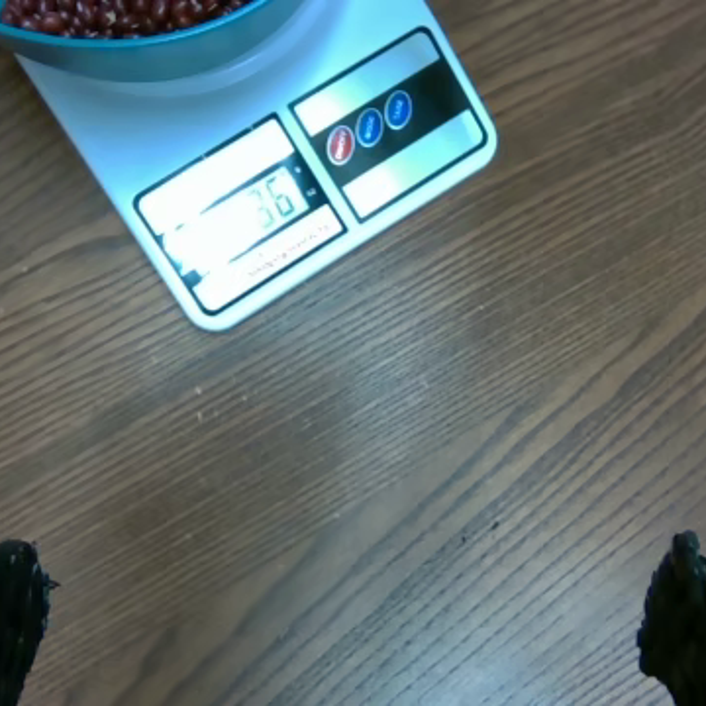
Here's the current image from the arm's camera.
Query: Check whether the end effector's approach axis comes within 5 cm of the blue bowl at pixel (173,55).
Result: no
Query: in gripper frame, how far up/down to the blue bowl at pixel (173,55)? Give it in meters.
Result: up 0.069 m
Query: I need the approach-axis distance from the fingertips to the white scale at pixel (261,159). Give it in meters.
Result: 0.195 m
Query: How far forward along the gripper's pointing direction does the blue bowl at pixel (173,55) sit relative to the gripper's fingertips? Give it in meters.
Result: 0.151 m
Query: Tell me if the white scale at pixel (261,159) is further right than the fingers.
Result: no
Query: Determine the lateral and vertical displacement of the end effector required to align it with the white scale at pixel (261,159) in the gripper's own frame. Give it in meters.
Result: left 0.038 m and up 0.030 m
